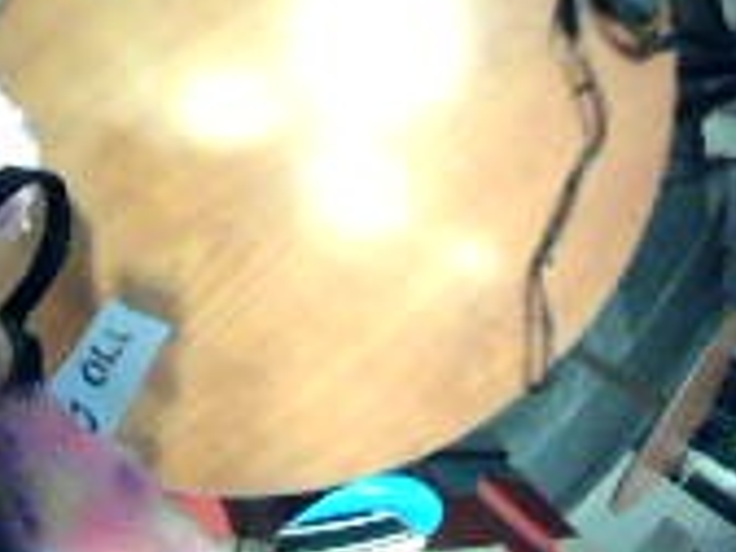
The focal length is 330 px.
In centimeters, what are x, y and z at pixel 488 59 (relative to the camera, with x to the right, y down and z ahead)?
(7.8, -13.2, 17.2)

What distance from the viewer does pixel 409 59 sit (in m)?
0.159

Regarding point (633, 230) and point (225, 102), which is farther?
point (633, 230)

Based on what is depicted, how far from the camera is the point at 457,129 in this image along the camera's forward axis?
18.2 centimetres

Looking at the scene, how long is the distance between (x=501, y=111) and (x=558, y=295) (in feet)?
0.534

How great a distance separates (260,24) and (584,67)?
0.770 feet

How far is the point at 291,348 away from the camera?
195mm

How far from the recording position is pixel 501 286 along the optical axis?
235 millimetres

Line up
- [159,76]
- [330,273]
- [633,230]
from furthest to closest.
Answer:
1. [633,230]
2. [330,273]
3. [159,76]

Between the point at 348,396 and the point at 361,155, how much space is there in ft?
0.516

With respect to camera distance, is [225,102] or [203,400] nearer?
[225,102]

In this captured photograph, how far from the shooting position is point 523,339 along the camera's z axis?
0.869ft

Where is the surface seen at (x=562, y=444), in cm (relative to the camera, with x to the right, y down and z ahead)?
(135.2, 122.8, 202.0)

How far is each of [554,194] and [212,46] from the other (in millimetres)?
244

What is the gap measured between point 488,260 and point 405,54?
0.144 meters

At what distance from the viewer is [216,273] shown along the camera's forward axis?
0.539 feet

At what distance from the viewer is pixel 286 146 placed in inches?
6.14

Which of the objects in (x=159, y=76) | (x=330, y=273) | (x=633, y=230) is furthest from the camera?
(x=633, y=230)

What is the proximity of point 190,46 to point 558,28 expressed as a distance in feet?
0.815

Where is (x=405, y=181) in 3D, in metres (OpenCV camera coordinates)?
(0.022, -0.053, 0.183)

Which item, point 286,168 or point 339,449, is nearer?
point 286,168

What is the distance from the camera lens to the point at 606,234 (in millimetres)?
264

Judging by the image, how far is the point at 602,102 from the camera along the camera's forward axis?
20.4cm
